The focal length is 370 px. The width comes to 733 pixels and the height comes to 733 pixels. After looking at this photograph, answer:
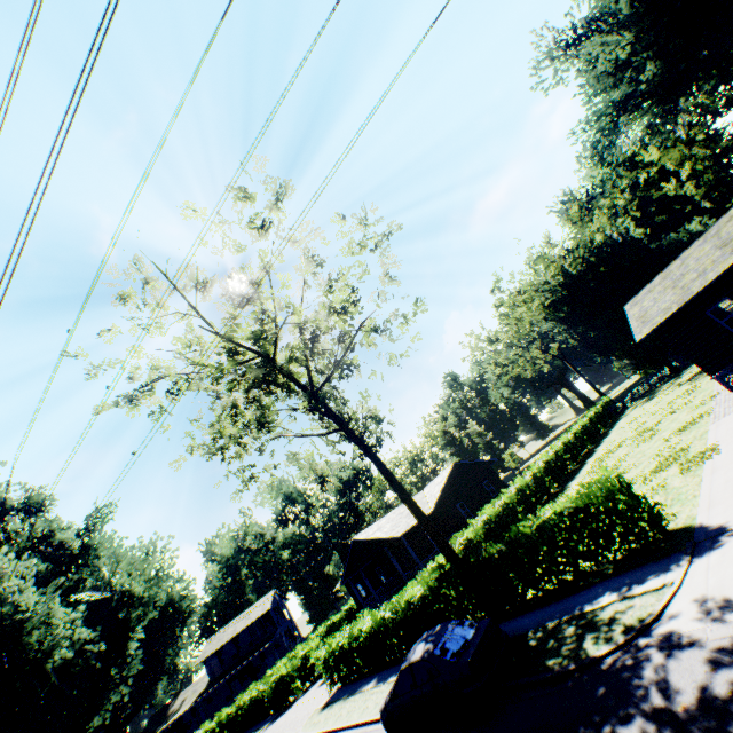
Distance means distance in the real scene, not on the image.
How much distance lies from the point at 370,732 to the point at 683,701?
11.4 m

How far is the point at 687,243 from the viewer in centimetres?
4044

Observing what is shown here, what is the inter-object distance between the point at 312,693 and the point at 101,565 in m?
19.7

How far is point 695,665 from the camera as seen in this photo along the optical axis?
5738mm

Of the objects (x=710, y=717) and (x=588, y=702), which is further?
(x=588, y=702)

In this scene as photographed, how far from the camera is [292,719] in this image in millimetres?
22391

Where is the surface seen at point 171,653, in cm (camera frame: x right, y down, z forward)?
(-3893, 5719, 7306)

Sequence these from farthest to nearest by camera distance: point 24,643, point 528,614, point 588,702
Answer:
point 24,643 > point 528,614 > point 588,702

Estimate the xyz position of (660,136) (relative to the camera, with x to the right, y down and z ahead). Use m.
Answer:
(25.42, -19.87, 31.72)

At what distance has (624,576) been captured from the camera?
9.46m

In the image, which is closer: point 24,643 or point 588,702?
point 588,702

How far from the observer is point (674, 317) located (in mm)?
18797

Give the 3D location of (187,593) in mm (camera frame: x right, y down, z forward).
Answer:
(-33409, 42375, 68312)

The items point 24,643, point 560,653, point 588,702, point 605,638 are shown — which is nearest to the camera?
point 588,702

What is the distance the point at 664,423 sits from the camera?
73.3 feet

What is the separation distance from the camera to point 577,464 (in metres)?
32.2

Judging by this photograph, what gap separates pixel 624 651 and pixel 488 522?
53.8 feet

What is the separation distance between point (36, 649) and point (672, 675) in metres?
29.6

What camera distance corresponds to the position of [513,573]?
43.8 ft

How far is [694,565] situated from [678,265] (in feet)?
65.6

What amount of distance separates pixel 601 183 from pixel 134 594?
7188 centimetres

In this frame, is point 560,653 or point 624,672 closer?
point 624,672

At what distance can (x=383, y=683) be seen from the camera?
1599 cm
